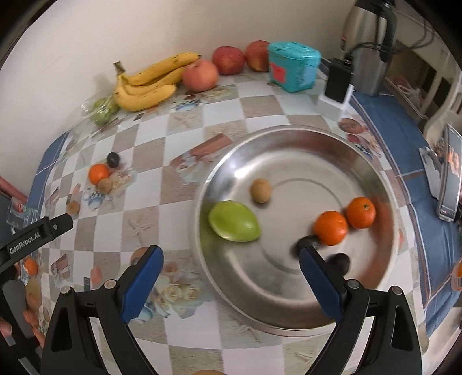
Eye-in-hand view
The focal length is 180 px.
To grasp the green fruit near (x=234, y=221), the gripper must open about 5 cm.
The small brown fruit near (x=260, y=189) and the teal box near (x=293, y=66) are 23 cm apart.
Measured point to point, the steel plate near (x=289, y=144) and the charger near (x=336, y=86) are 14 cm apart.
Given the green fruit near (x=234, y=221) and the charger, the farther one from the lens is the charger.
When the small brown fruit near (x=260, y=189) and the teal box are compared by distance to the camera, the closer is the small brown fruit.
